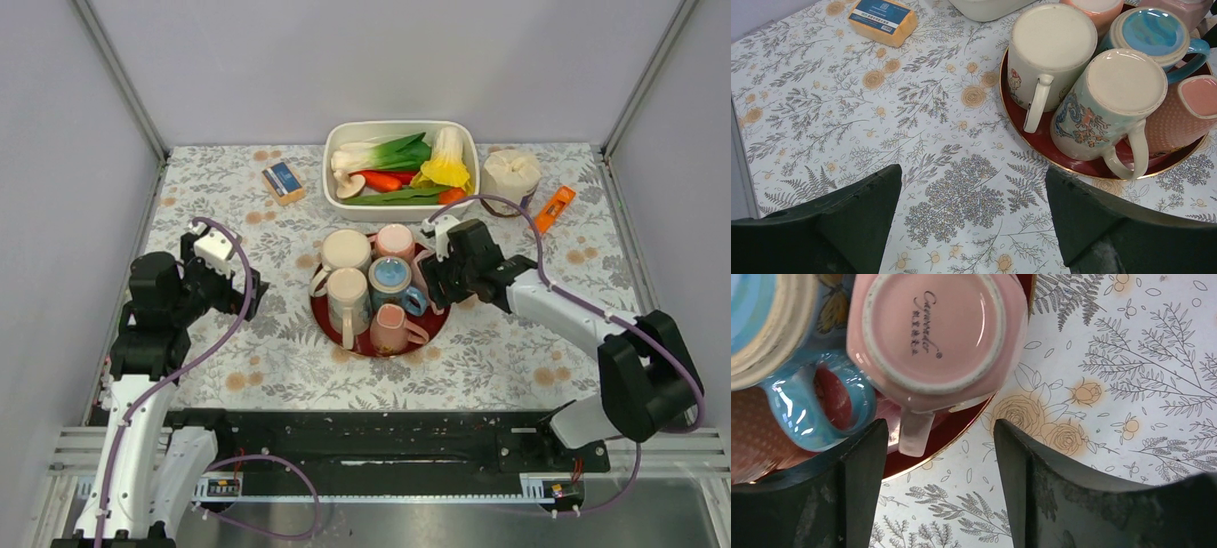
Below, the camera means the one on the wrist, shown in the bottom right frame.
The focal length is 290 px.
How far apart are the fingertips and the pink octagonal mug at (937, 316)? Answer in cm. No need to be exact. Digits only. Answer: 7
